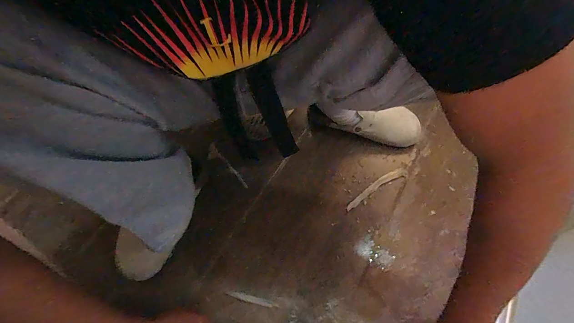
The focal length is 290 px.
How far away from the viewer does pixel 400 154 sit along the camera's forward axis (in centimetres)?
57.7

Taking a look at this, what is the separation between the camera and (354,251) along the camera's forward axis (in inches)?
19.51

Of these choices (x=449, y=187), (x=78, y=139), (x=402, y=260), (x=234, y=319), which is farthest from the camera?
(x=449, y=187)

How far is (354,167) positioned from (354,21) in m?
0.371

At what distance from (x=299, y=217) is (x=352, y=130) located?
20.6 centimetres

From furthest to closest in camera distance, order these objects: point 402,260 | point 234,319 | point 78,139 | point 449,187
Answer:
point 449,187 → point 402,260 → point 234,319 → point 78,139

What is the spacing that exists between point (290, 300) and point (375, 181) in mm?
268

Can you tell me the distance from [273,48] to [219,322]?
39.2 cm

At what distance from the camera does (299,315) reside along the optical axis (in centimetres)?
44.8

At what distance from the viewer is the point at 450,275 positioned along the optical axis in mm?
464

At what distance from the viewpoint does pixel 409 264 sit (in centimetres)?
47.7

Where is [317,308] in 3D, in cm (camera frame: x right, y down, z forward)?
(4.8, 23.3, 45.2)

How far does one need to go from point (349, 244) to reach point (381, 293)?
0.089 metres

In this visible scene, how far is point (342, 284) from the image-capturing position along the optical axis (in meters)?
0.468

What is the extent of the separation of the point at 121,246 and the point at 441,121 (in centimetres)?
64.9

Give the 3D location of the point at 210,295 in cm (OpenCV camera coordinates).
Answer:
(-12.0, 21.2, 45.2)

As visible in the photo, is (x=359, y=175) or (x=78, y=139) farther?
(x=359, y=175)

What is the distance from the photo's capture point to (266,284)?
0.473 m

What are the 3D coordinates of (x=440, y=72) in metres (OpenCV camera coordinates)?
(0.112, -0.065, 0.208)

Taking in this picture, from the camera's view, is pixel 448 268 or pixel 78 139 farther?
pixel 448 268

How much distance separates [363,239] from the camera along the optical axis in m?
0.505

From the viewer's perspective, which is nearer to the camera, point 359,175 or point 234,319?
point 234,319

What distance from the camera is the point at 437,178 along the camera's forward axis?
1.808 ft
